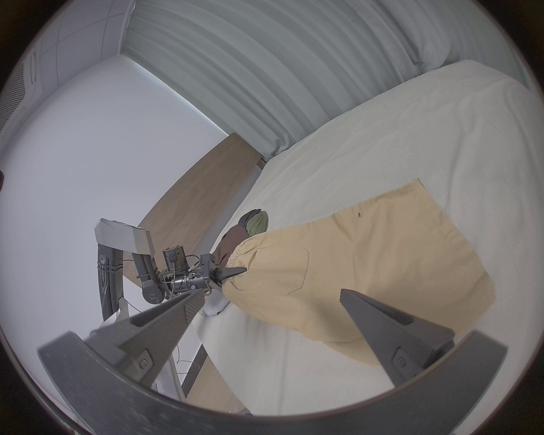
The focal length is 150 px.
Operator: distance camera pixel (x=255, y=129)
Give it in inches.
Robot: approx. 48.7 inches
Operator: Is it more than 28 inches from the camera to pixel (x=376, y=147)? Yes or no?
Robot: no
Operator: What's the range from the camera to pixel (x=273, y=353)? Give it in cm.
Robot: approx. 22.6 centimeters
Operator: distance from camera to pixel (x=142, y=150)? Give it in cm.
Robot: approx. 85.0 centimeters
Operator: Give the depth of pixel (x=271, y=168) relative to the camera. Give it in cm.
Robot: approx. 118.7 centimeters
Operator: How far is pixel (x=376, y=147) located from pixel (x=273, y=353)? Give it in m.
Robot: approx. 0.612 meters
